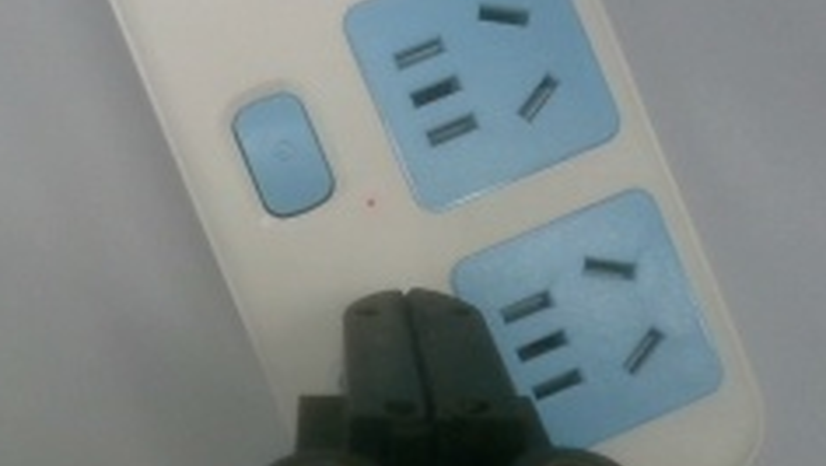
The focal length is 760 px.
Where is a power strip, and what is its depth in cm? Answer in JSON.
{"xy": [369, 29], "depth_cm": 11.5}
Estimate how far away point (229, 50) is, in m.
0.12
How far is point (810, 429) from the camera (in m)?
0.15
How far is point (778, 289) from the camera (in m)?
0.15
